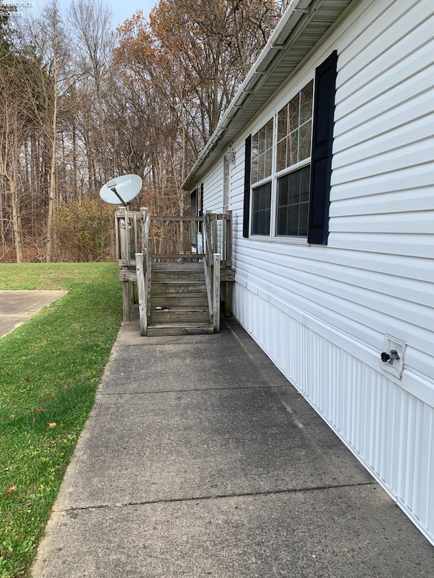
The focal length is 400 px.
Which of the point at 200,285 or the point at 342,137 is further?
the point at 200,285

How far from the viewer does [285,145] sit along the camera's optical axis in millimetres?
4520

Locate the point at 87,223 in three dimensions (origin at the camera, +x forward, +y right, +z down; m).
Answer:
(19.13, -6.16, -3.14)

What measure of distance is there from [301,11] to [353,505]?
3436 mm

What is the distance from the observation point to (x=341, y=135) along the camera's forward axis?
3.06 m

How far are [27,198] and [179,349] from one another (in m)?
18.4

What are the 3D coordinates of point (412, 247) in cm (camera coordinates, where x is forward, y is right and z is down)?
(218, 107, -23)

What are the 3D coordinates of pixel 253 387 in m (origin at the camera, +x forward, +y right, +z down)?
(4.19, 0.38, 1.03)

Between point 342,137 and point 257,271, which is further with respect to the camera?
point 257,271

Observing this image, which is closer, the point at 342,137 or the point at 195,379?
the point at 342,137

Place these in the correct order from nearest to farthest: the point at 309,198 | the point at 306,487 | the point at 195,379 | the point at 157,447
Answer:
1. the point at 306,487
2. the point at 157,447
3. the point at 309,198
4. the point at 195,379

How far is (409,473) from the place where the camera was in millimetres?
2225

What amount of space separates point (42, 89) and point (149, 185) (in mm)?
6801

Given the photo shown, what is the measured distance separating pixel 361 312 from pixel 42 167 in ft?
72.5

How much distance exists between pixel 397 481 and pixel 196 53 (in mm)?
20456

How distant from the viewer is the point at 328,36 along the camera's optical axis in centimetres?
330

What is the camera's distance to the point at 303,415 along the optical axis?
356 cm

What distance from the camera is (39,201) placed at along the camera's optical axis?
828 inches

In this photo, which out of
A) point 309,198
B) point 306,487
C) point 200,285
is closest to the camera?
point 306,487

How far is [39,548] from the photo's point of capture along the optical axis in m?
2.02

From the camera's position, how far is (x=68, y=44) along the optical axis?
20.4 m

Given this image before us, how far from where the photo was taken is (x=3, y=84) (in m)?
18.6

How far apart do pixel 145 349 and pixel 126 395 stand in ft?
5.16
